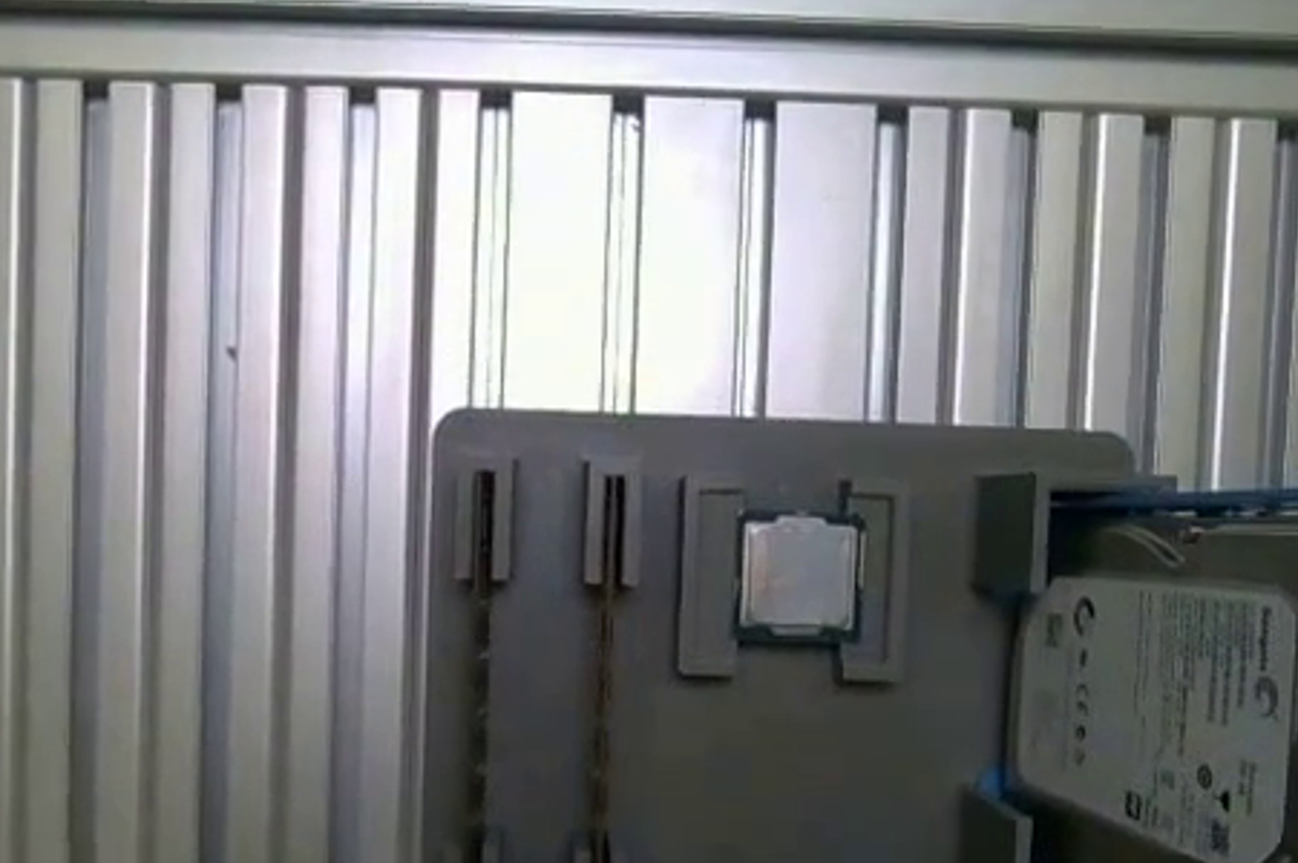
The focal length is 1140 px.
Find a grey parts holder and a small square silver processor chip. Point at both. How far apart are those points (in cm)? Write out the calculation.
Grey parts holder: pixel (787, 775), depth ≈ 33.6 cm
Small square silver processor chip: pixel (798, 559), depth ≈ 32.1 cm
Difference in the image plane ≈ 6.3 cm
Depth difference = 33.6 - 32.1 = 1.5 cm
Distance = sqrt(difference in the image plane^2 + depth difference^2) = sqrt(6.3^2 + 1.5^2) = 6.5 cm
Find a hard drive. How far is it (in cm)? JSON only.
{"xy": [1221, 732], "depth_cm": 23.5}
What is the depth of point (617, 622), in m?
0.334
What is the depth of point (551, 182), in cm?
33.6
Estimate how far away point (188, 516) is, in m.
0.340
